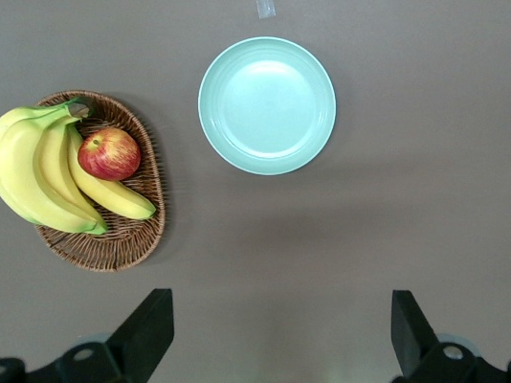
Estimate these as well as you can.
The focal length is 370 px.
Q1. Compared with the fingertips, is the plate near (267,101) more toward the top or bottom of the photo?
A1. Top.

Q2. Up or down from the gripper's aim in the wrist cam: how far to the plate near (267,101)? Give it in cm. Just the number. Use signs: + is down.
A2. -11.1

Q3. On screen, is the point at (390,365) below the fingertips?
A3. Yes.

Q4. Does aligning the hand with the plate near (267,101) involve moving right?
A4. No.

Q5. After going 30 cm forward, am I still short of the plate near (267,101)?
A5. Yes.

